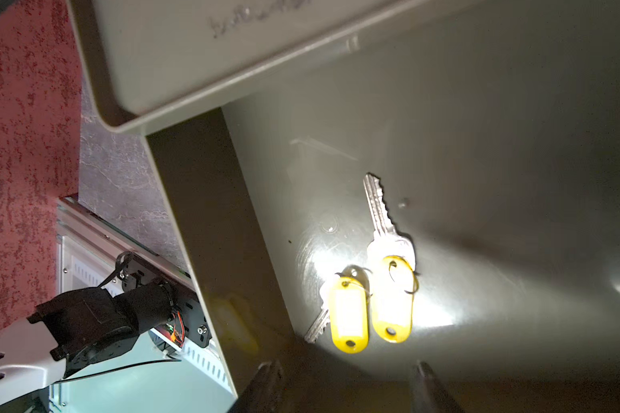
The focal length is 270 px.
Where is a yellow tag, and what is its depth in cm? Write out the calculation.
Location: (347, 300)
Opposite edges: (346, 277), (349, 353)
Size in pixels = √((349 − 346)² + (353 − 277)²) = 76 px
Physical size ≈ 4.6 cm
Depth = focal length × physical size ÷ size in pixels = 270 × 4.6 ÷ 76 = 16.3 cm
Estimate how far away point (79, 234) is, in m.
0.515
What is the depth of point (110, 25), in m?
0.109
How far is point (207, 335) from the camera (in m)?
0.413
